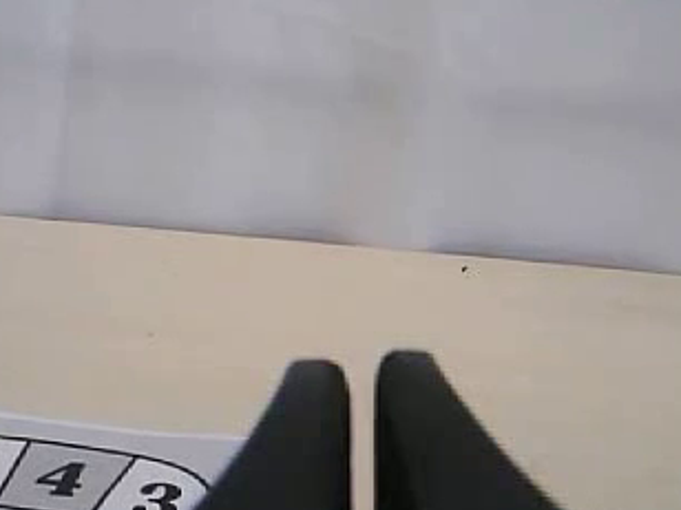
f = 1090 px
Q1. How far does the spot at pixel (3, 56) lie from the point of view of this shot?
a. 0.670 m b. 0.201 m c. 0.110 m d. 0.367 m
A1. a

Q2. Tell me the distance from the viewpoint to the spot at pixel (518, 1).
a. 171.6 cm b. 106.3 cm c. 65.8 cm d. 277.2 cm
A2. c

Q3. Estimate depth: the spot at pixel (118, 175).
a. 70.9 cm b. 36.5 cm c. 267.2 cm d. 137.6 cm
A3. a

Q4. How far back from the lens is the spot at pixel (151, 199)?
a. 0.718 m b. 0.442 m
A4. a

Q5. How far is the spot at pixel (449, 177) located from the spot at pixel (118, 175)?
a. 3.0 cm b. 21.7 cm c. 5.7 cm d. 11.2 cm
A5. b

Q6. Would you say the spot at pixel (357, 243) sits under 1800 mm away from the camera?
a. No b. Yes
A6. b

